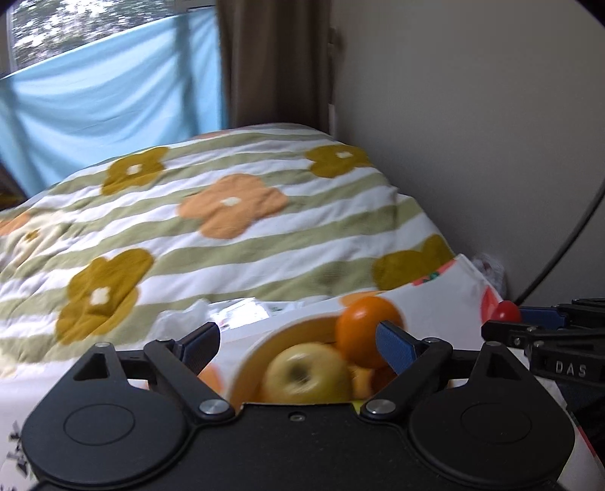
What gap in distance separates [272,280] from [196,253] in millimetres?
186

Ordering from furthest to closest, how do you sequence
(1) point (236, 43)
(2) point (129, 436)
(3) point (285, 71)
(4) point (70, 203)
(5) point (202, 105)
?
1. (5) point (202, 105)
2. (3) point (285, 71)
3. (1) point (236, 43)
4. (4) point (70, 203)
5. (2) point (129, 436)

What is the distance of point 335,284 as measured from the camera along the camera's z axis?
549mm

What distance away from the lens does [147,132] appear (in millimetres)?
1148

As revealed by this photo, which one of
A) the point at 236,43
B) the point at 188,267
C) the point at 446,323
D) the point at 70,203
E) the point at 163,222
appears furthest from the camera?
the point at 236,43

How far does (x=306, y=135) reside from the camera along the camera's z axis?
1.075 meters

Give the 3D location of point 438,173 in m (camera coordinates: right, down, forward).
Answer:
(0.461, -0.291, 0.809)

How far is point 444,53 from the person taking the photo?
1.864 ft

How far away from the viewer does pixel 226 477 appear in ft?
0.132

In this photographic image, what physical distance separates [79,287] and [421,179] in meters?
1.086

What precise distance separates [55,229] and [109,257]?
1.102 feet

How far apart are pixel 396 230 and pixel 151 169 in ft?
2.686

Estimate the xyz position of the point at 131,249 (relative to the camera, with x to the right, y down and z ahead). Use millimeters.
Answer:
(-401, -30, 600)

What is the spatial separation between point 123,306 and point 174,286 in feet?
0.402

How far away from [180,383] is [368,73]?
1183mm

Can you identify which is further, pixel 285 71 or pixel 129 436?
pixel 285 71

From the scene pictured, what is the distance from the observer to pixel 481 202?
2.242 ft

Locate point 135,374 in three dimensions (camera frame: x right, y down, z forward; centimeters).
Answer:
(-6.0, 4.2, 8.6)

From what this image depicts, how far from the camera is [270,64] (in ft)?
3.362

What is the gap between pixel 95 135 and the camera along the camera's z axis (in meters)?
1.012

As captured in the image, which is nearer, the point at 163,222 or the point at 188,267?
the point at 188,267

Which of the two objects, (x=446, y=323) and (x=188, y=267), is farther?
(x=188, y=267)

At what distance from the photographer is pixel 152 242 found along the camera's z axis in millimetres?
618
